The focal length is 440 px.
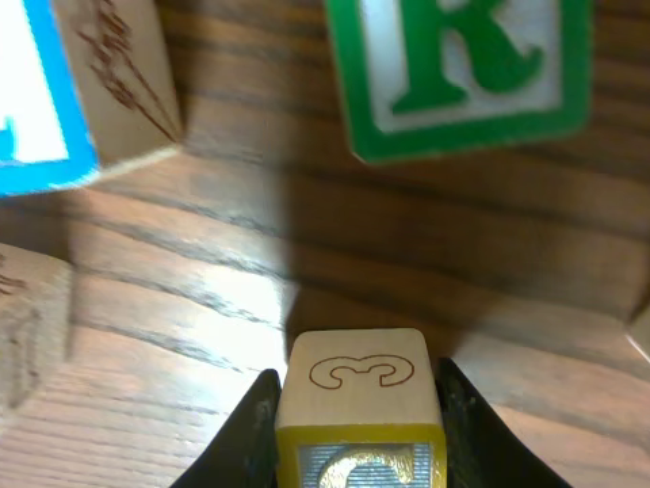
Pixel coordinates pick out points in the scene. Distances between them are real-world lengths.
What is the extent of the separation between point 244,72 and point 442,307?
0.06m

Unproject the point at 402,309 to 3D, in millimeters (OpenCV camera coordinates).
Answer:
(18, 15, 98)

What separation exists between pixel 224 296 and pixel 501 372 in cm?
6.7

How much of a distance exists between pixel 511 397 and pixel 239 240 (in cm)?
7.4

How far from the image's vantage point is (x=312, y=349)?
95mm

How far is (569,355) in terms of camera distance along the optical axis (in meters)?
0.10

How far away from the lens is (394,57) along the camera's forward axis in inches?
2.11

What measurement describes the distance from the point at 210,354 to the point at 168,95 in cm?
6.0

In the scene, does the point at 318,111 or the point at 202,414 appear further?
the point at 202,414

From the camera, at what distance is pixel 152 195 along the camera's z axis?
0.10 meters

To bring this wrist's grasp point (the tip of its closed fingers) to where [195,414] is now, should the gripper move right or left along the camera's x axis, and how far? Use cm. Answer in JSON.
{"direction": "left", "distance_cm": 3.7}

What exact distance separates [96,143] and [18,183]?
1.3 cm

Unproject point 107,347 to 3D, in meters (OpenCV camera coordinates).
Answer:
(-0.054, 0.026, 0.111)

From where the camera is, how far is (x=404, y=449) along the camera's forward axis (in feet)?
0.24

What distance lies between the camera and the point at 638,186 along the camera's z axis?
0.273ft

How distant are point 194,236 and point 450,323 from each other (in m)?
0.06

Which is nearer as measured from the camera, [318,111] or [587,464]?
[318,111]

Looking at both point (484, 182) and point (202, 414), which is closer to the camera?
point (484, 182)

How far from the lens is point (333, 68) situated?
8.3 centimetres

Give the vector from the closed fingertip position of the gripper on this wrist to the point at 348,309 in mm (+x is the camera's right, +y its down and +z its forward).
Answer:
(1, -20, 5)

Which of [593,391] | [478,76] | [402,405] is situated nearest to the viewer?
[478,76]

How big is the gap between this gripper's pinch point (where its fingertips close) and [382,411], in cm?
2.1

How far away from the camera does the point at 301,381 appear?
85 mm

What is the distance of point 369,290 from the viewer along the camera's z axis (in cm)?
9.7

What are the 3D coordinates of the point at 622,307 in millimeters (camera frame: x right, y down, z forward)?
(65, 14, 92)

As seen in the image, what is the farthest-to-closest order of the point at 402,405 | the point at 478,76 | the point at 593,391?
the point at 593,391 > the point at 402,405 > the point at 478,76

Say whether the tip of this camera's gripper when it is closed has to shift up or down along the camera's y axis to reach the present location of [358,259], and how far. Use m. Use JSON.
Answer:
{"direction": "up", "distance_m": 0.031}
